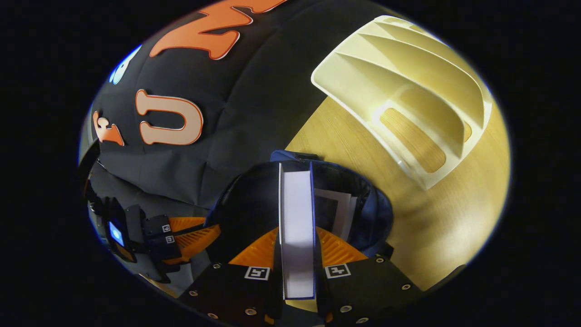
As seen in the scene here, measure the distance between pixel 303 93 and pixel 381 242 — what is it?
0.51m

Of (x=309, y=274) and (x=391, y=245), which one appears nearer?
(x=309, y=274)

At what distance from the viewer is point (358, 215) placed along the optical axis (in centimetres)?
22.9

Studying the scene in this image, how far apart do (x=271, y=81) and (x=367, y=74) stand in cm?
28.0

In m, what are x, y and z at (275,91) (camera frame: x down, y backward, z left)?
(-0.270, -0.402, 0.051)

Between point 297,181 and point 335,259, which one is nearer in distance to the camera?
point 335,259

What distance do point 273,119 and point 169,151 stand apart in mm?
491

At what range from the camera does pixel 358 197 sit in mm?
242

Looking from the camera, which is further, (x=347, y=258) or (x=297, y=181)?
(x=297, y=181)

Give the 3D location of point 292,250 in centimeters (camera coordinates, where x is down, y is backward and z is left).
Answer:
(8.0, -10.7, -0.1)

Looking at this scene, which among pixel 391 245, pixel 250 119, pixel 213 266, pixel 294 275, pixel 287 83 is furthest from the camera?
pixel 250 119

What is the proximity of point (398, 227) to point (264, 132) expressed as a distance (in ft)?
1.75

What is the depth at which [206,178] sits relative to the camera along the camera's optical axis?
0.62 meters

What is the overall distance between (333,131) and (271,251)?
15.35 inches

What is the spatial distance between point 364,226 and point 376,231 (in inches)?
0.95

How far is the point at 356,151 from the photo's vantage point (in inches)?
12.47

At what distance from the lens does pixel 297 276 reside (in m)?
0.09

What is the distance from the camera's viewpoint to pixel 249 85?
35.6 centimetres

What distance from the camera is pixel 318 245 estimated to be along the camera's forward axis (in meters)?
0.10

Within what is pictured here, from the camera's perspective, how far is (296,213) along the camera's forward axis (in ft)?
0.41

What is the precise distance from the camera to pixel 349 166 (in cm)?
32.6

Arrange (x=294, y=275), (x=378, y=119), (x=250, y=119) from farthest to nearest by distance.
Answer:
(x=250, y=119) → (x=378, y=119) → (x=294, y=275)

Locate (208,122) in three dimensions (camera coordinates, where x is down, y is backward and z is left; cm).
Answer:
(-17.9, -42.9, 29.0)
